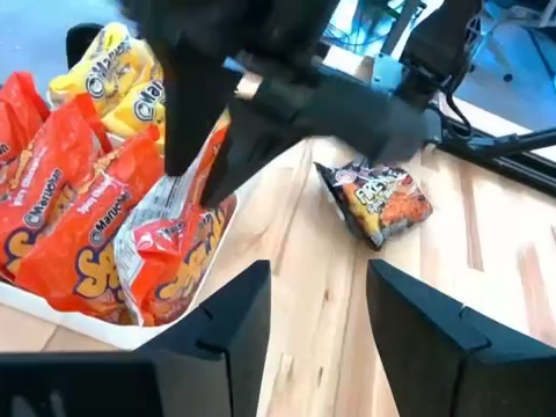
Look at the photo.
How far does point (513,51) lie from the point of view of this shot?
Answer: It's about 368.0cm away.
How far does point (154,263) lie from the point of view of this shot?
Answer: It's about 19.6cm away.
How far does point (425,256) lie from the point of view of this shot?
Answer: It's about 44.9cm away.
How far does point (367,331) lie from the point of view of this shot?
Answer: It's about 36.4cm away.
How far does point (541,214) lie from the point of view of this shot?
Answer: It's about 57.5cm away.
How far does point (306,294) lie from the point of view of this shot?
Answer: It's about 37.1cm away.
